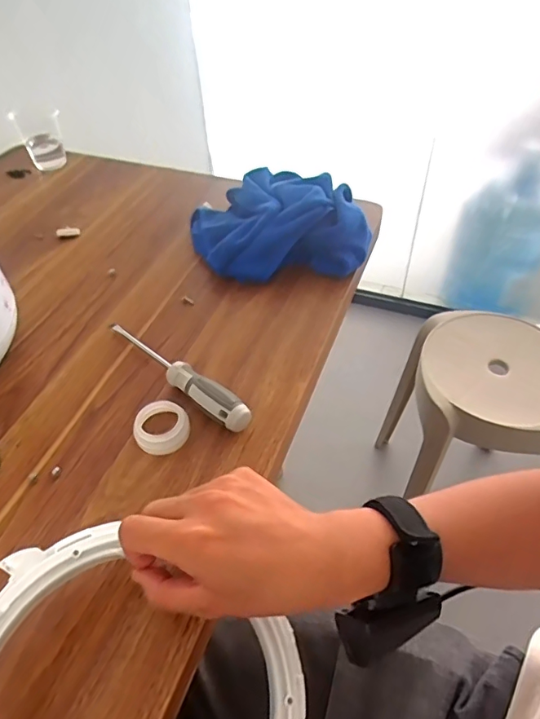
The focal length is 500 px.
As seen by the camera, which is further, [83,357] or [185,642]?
[83,357]

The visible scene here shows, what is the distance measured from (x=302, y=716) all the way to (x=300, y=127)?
1419 millimetres

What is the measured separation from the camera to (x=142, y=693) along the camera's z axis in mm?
293

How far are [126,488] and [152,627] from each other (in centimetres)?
10.4

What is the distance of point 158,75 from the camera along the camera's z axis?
1375 mm

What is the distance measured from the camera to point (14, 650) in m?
0.308

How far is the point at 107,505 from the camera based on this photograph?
1.224 feet

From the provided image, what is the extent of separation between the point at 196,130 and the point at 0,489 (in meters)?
1.377

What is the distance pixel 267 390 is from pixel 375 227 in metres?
0.290

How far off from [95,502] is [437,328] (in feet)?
2.195

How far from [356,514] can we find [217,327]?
0.252 meters

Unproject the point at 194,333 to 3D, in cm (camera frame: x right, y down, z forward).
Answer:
(-7.6, -2.6, 50.0)

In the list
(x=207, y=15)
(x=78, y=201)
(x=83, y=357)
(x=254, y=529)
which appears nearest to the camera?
(x=254, y=529)

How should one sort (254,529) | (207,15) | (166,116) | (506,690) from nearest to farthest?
1. (254,529)
2. (506,690)
3. (207,15)
4. (166,116)

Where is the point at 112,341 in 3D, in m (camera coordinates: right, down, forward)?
(-0.157, -0.018, 0.496)

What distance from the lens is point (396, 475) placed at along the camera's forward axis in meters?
1.261

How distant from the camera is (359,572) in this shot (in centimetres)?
28.5

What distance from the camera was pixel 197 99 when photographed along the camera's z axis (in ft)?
4.757

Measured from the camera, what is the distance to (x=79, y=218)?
25.93 inches

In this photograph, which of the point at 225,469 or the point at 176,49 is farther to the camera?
the point at 176,49

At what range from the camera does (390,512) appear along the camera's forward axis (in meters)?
0.310

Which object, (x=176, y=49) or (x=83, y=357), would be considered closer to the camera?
(x=83, y=357)

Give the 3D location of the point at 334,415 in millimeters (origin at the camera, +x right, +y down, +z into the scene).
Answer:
(162, 141, 1255)
